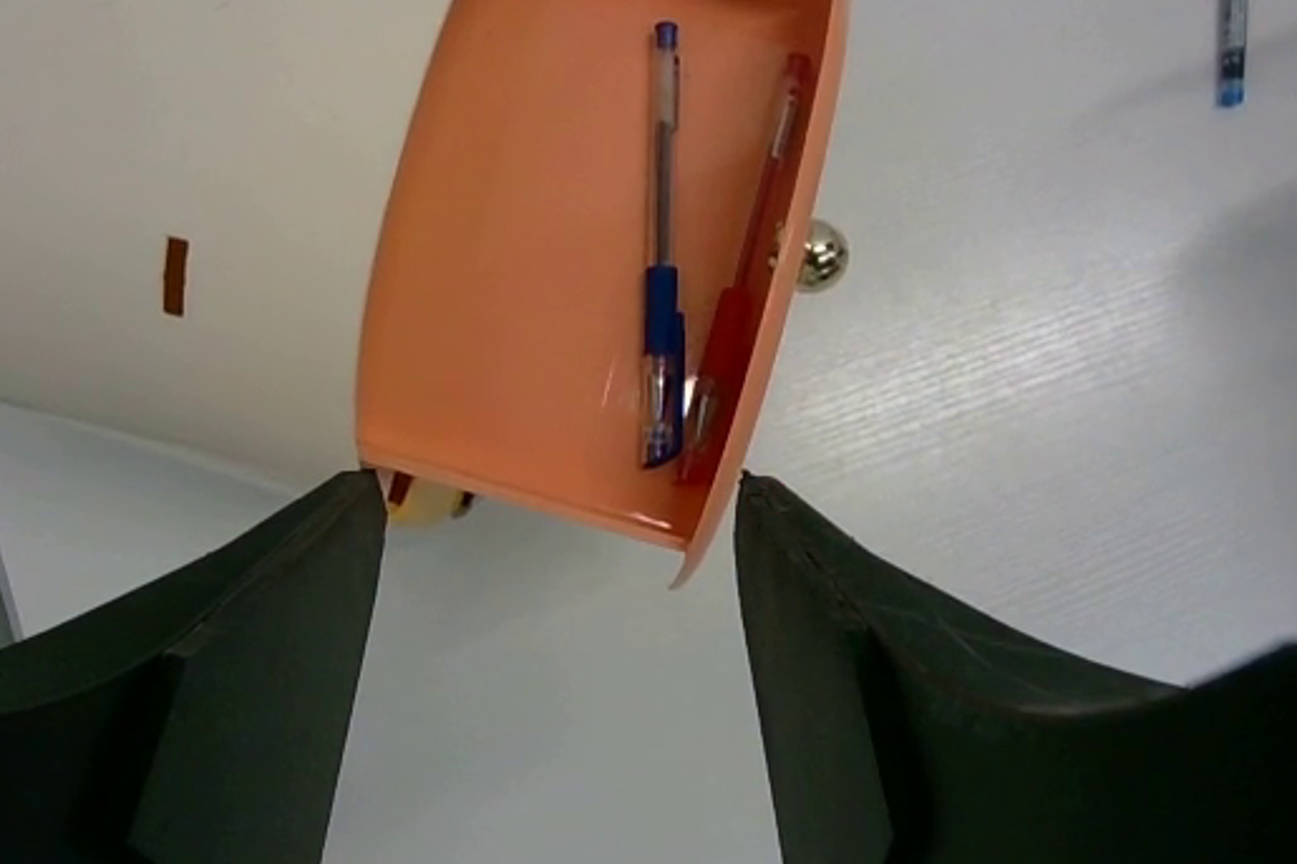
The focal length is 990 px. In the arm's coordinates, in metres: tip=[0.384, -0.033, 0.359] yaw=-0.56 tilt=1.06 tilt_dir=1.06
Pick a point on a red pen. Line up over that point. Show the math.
Red pen: pixel (721, 371)
Spot straight below the gripper: (616, 526)
Error right in the image ≈ 0.032 m
Error up in the image ≈ 0.050 m
Image right, in the arm's axes = (cos(yaw), sin(yaw)) = (cos(-0.56), sin(-0.56)) = (0.847, -0.531)
Image up, in the arm's axes = (-sin(yaw), cos(yaw)) = (0.531, 0.847)
Move = error right × image right + error up × image up = 0.032 × (0.847, -0.531) + 0.050 × (0.531, 0.847) = (0.054, 0.025) m
Goal = tip + move = (0.384, -0.033) + (0.054, 0.025) = (0.438, -0.008) m
Distance to move = √(0.054² + 0.025²) = 0.060 m
Already lined up (within 0.02 m)? 0.060 ≥ 0.02, so no
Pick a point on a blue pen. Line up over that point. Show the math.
Blue pen: pixel (666, 326)
Spot straight below the gripper: (616, 526)
Error right in the image ≈ 0.015 m
Error up in the image ≈ 0.064 m
Image right, in the arm's axes = (cos(yaw), sin(yaw)) = (cos(-0.56), sin(-0.56)) = (0.847, -0.531)
Image up, in the arm's axes = (-sin(yaw), cos(yaw)) = (0.531, 0.847)
Move = error right × image right + error up × image up = 0.015 × (0.847, -0.531) + 0.064 × (0.531, 0.847) = (0.047, 0.046) m
Goal = tip + move = (0.384, -0.033) + (0.047, 0.046) = (0.431, 0.013) m
Distance to move = √(0.047² + 0.046²) = 0.066 m
Already lined up (within 0.02 m)? 0.066 ≥ 0.02, so no
